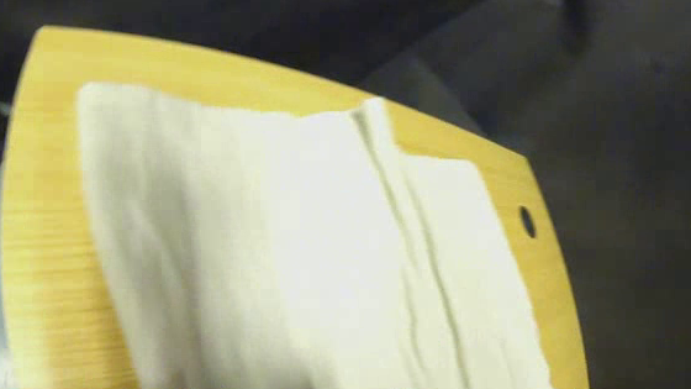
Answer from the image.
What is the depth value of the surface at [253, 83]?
12 inches
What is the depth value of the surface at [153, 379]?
6 inches
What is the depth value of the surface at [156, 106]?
9 inches
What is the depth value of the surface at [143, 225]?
7 inches
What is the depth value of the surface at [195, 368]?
6 inches
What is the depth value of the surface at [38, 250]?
6 inches
